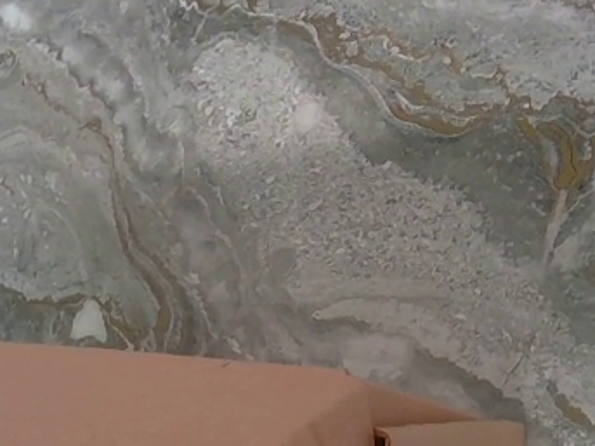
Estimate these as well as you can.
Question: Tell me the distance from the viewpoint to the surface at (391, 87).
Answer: Looks like 24.0 cm.

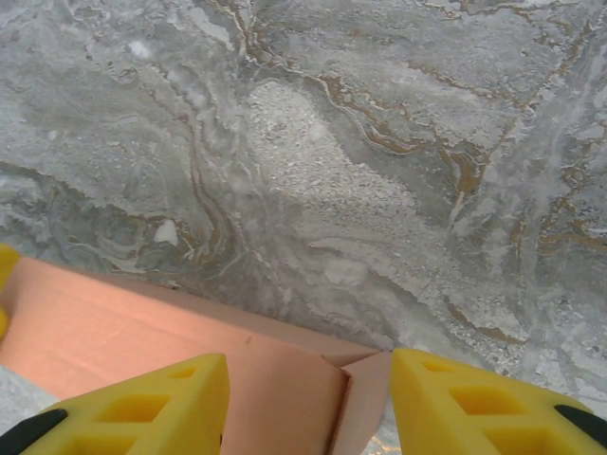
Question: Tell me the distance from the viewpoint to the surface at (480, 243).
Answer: Looks like 18.9 cm.

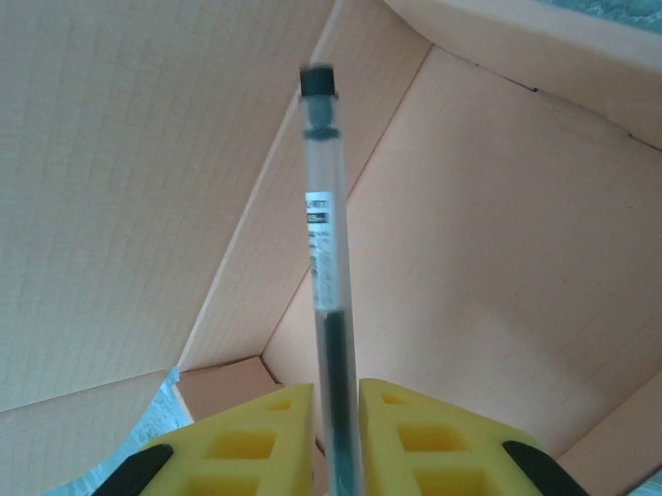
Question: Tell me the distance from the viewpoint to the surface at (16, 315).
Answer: Looks like 9.5 cm.

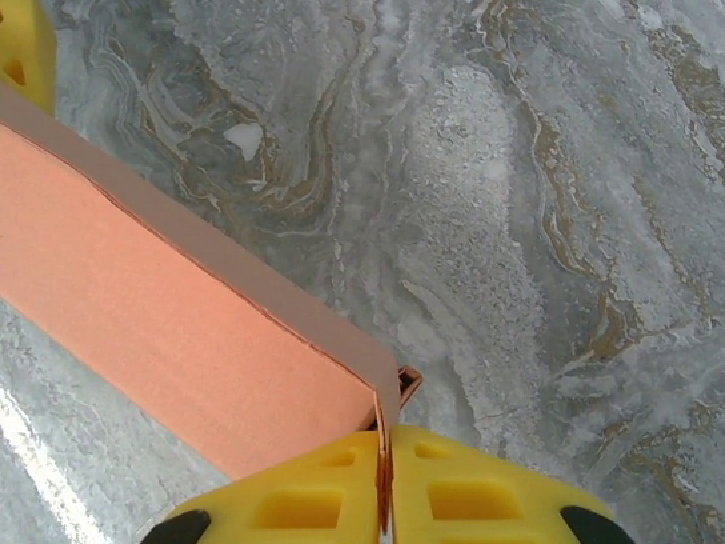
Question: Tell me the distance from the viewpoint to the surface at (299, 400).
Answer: Looks like 10.3 cm.

